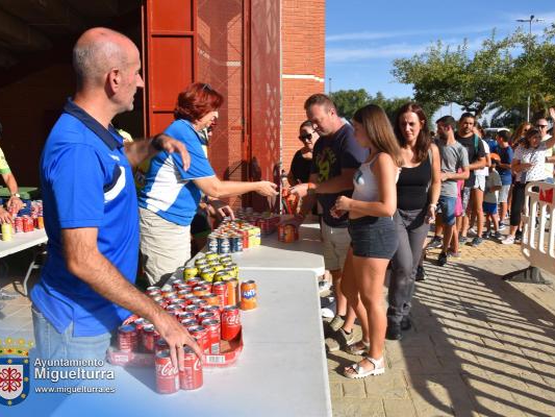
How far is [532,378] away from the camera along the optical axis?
12.3ft

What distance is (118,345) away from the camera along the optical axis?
6.21 ft

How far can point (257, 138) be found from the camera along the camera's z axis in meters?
7.28

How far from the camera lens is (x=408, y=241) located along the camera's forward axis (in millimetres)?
4497

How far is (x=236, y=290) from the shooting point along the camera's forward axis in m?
2.61

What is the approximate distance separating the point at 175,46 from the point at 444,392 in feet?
15.2

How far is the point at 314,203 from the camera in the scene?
4664 millimetres

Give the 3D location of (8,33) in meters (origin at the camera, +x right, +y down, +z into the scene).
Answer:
(-5.16, -3.35, 9.59)

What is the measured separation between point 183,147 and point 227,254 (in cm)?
86

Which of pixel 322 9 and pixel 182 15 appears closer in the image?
pixel 182 15

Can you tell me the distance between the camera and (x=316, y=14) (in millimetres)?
11472

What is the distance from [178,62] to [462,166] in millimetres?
3936

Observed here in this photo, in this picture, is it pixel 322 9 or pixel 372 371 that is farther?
pixel 322 9

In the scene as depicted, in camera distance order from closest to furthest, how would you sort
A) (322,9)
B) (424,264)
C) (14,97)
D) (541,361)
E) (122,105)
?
(122,105), (541,361), (424,264), (322,9), (14,97)

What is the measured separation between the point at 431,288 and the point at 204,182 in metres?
3.91

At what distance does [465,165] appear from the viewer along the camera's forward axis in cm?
663

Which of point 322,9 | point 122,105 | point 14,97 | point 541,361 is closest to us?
point 122,105

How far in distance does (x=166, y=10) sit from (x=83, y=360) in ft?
16.0

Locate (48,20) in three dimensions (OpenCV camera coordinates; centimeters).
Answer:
(-457, -375, 995)

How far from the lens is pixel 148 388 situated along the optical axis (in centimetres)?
171

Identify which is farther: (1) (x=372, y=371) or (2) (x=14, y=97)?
(2) (x=14, y=97)

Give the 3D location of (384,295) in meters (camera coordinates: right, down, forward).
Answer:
(1.27, 1.03, 5.77)

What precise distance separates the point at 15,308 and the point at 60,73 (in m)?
10.1
